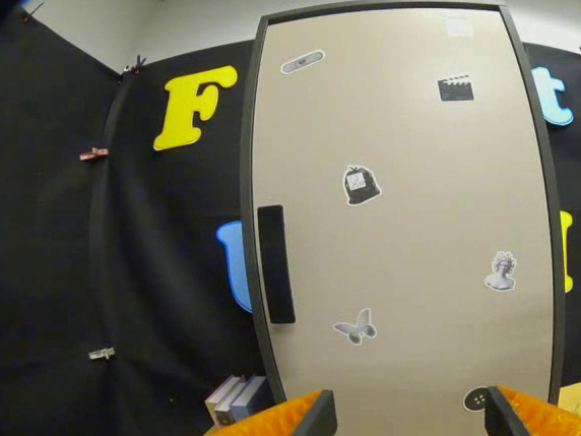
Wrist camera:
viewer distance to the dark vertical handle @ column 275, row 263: 14 inches
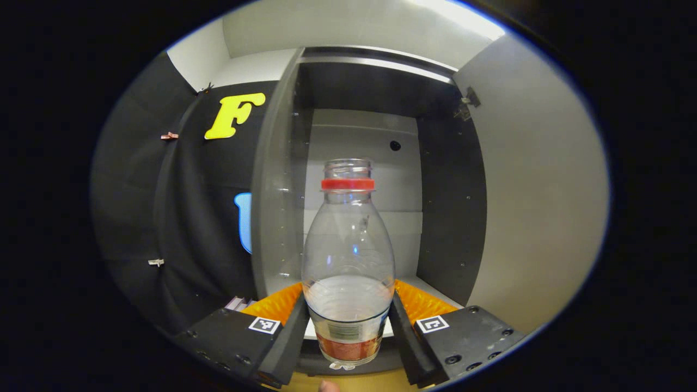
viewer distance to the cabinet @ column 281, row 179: 10 inches
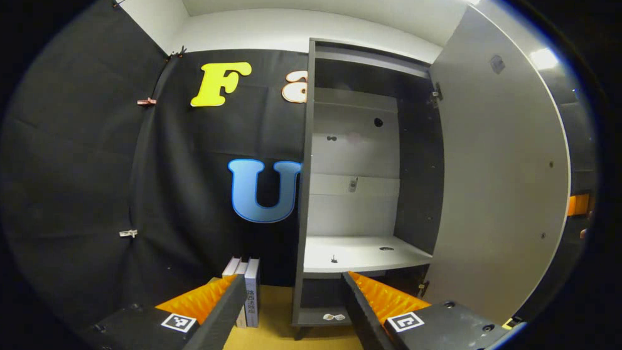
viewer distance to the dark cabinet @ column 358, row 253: 19 inches
